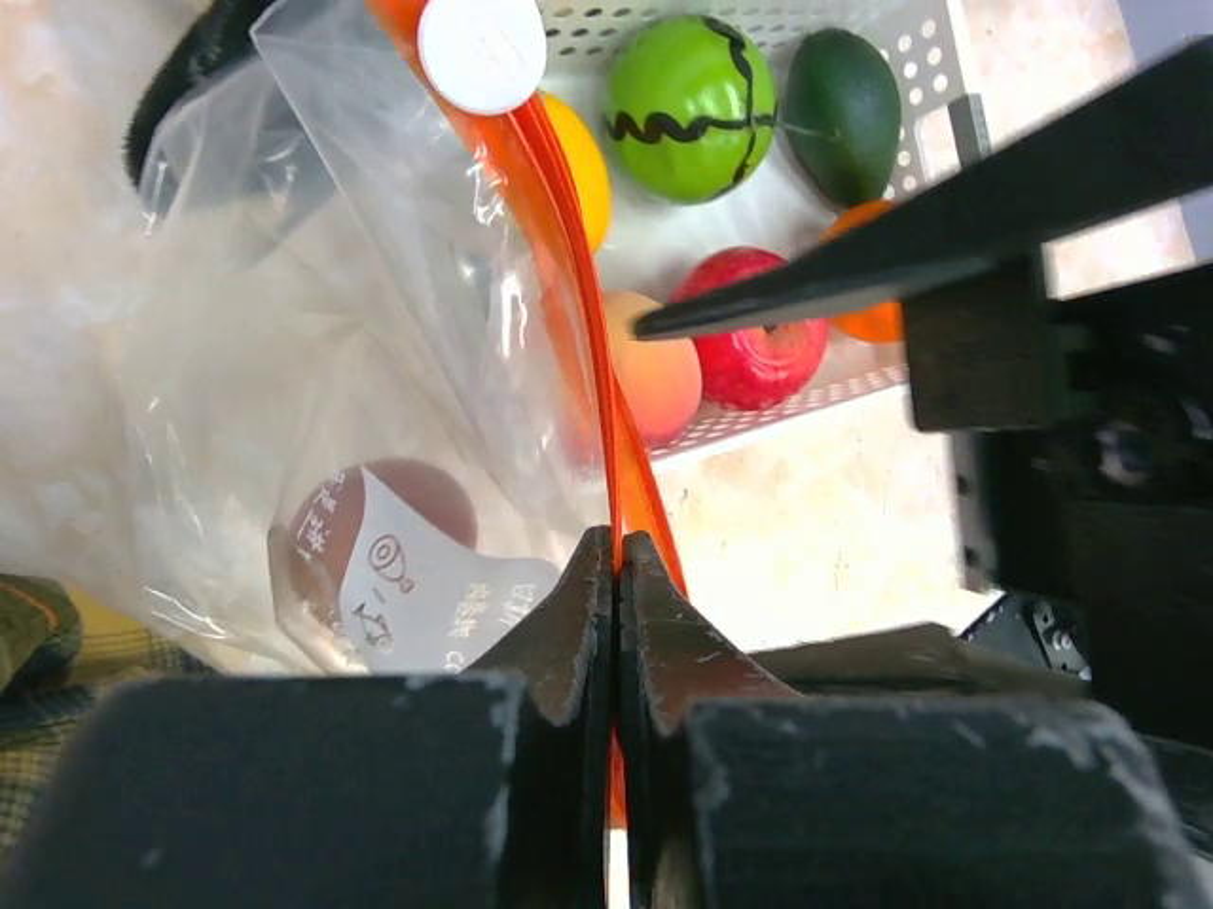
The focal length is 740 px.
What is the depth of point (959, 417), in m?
0.184
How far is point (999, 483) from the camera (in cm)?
19.4
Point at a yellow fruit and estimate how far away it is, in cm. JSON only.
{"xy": [588, 165], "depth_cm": 31.9}
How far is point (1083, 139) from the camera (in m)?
0.127
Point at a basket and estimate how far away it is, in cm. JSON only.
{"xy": [772, 213], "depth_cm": 43.3}
